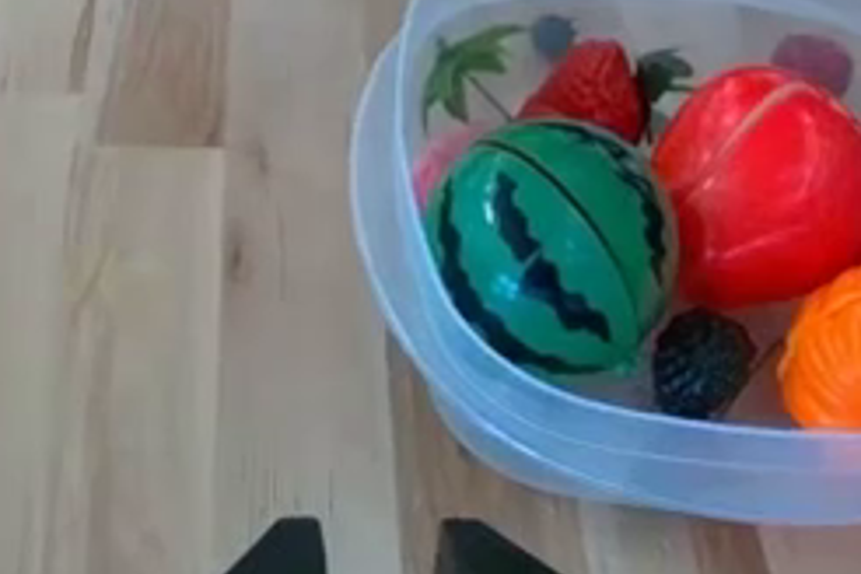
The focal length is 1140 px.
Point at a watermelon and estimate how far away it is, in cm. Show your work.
Pixel: (547, 243)
Edges: (549, 120), (549, 379)
Apparent span = 379 − 120 = 259 px
Physical span ≈ 5.7 cm
Depth = focal length × physical span / apparent span = 1140 × 5.7 / 259 = 25.1 cm
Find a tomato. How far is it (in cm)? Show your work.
Pixel: (775, 183)
Edges: (749, 68), (800, 297)
Apparent span = √((800 − 749)² + (297 − 68)²) = 235 px
Physical span ≈ 5.5 cm
Depth = focal length × physical span / apparent span = 1140 × 5.5 / 235 = 26.7 cm
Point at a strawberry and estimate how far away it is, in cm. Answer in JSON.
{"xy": [589, 85], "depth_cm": 29.4}
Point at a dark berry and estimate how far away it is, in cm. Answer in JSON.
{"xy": [701, 362], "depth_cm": 26.6}
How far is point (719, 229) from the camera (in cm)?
25.8
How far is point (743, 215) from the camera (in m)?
0.26
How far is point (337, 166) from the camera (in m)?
0.33
